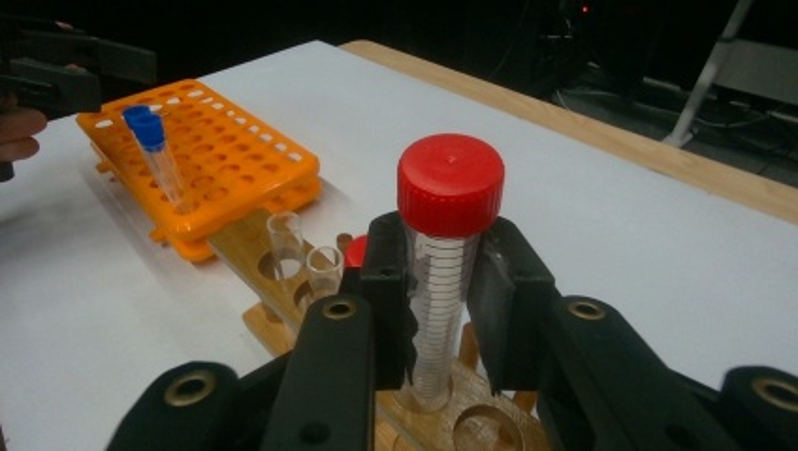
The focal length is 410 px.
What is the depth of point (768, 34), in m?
1.423
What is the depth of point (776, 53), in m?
1.236
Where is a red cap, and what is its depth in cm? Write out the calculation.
Location: (450, 177)
Edge pixels: (398, 185), (501, 185)
Size in the image = 501 − 398 = 103 px
Real size ≈ 1.7 cm
Depth = focal length × real size / size in the image = 410 × 1.7 / 103 = 6.8 cm
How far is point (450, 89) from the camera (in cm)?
57.1
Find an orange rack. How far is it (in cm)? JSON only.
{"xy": [247, 170], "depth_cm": 32.5}
